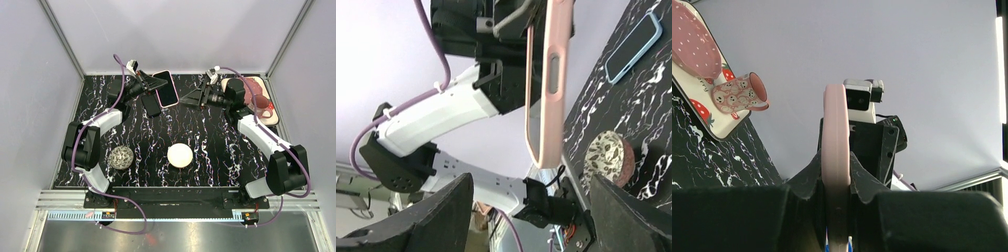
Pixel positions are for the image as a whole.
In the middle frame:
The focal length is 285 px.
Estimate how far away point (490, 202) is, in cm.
55.0
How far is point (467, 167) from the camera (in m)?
0.52
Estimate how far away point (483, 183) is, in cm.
52.6
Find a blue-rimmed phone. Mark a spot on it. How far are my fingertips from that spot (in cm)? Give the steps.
Where the fingertips would meet: at (531, 176), depth: about 14.9 cm
Blue-rimmed phone: at (633, 49), depth: about 59.0 cm
Ahead = object depth - fingertip depth = 59.0 - 14.9 = 44.1 cm
Right of the fingertips: about 20.8 cm
Down from the fingertips: about -20.8 cm
Straight-line distance = sqrt(ahead^2 + right^2 + down^2) = sqrt(44.1^2 + 20.8^2 + (-20.8)^2) = 53.0 cm
